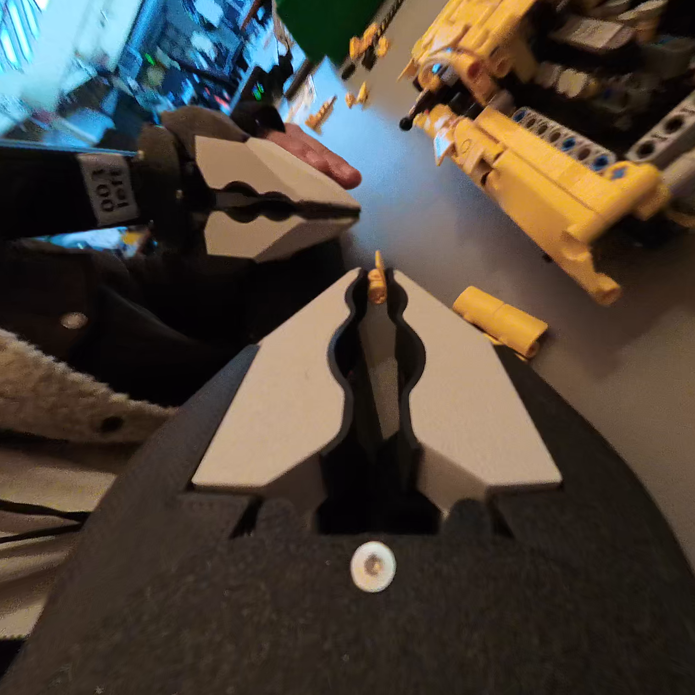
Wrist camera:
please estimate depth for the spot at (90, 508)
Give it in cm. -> About 26.5cm from the camera.
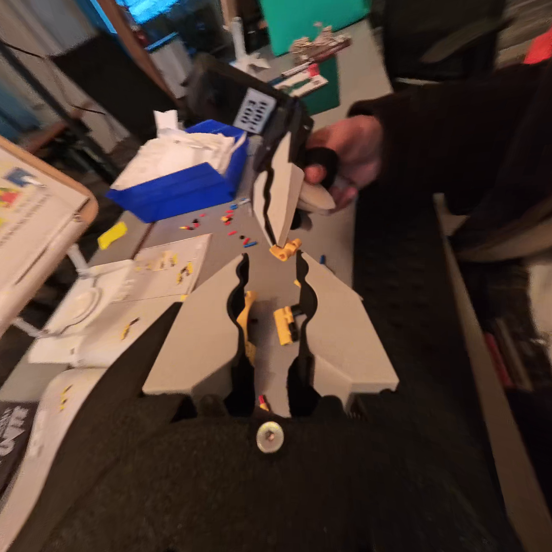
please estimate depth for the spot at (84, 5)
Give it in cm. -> About 387.4cm from the camera.
